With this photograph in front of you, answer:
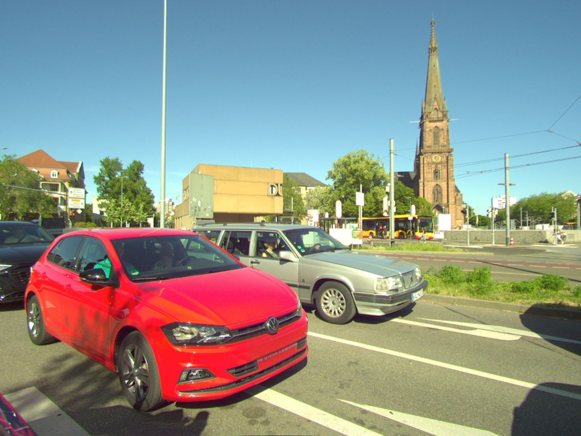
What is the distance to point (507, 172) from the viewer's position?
28995mm

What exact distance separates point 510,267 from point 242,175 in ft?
92.6

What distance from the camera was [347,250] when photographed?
6.40 metres

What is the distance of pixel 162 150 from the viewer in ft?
48.1

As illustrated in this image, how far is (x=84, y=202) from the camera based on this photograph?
43035 mm

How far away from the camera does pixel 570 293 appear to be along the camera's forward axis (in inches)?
303

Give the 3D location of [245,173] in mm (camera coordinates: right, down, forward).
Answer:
(-4773, -4544, 37736)

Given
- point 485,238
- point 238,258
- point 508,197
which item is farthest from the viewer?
point 485,238

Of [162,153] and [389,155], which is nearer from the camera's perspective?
[162,153]

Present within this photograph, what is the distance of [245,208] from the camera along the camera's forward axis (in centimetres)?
3762

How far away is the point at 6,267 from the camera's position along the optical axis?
6098 millimetres

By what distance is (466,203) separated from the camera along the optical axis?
30.6 meters

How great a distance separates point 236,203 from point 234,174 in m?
2.95

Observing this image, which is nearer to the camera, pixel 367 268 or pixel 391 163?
pixel 367 268

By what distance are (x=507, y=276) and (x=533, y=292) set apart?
13.4 feet

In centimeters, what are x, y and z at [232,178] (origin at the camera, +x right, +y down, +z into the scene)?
(-606, -393, 3714)

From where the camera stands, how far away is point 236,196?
3726 centimetres

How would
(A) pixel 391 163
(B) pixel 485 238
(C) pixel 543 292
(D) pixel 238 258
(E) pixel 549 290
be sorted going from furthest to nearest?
(B) pixel 485 238 > (A) pixel 391 163 > (E) pixel 549 290 > (C) pixel 543 292 > (D) pixel 238 258

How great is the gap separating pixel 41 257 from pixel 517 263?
53.5 ft

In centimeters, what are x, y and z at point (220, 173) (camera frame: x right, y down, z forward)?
(-715, -445, 3665)

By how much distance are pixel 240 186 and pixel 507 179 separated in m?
23.8

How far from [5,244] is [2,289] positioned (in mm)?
2477

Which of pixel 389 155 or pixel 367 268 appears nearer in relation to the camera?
pixel 367 268
